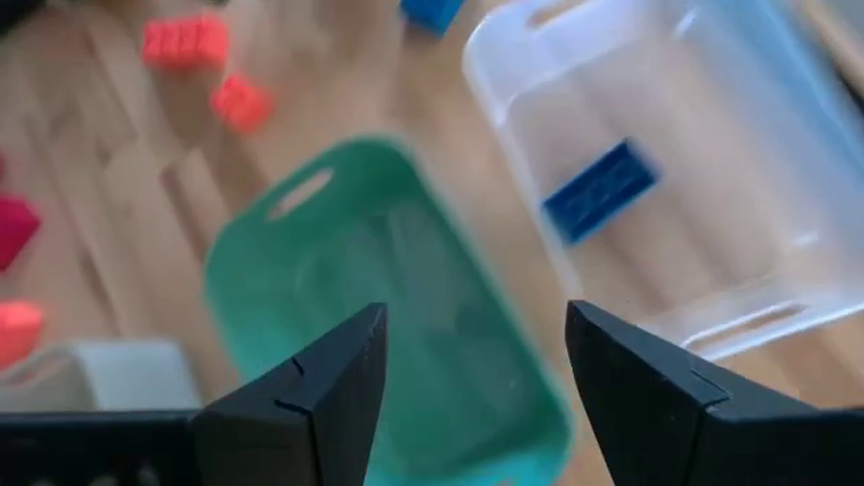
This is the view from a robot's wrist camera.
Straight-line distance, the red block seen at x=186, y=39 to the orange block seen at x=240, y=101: 0.077 metres.
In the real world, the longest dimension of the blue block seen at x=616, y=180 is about 0.064 metres.
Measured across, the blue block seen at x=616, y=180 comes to 0.031 metres.
